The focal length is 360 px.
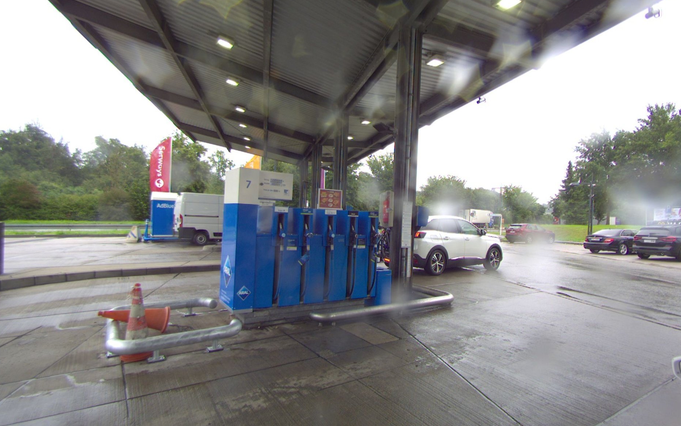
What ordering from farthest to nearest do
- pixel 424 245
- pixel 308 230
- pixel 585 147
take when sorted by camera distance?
pixel 585 147, pixel 424 245, pixel 308 230

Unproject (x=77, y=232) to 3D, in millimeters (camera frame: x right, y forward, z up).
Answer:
(-15503, 21234, -1078)

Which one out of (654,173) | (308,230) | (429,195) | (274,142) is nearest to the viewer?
(308,230)

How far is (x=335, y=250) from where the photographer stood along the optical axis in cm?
540

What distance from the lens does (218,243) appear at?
450 cm

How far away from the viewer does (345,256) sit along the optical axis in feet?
18.2

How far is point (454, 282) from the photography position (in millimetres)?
9883

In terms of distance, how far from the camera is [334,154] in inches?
479

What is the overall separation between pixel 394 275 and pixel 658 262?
46.5 feet

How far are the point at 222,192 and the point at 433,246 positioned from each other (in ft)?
20.8

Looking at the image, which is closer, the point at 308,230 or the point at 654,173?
the point at 308,230

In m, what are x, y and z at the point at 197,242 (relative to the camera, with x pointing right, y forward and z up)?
(-6.81, 17.13, -1.35)

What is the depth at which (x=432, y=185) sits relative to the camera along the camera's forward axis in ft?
248

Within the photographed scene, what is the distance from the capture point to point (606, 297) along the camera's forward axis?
724 centimetres

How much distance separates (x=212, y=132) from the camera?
20.5 m

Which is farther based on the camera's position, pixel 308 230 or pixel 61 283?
pixel 61 283

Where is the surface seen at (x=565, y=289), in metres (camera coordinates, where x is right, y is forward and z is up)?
(4.90, 7.77, -1.59)

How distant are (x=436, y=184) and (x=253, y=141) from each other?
61.8m

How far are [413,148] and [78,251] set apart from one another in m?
12.2

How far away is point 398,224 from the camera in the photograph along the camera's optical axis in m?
6.39

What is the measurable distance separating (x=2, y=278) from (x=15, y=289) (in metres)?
0.41

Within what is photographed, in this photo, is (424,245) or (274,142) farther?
(274,142)

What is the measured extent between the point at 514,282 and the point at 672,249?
13.7 metres
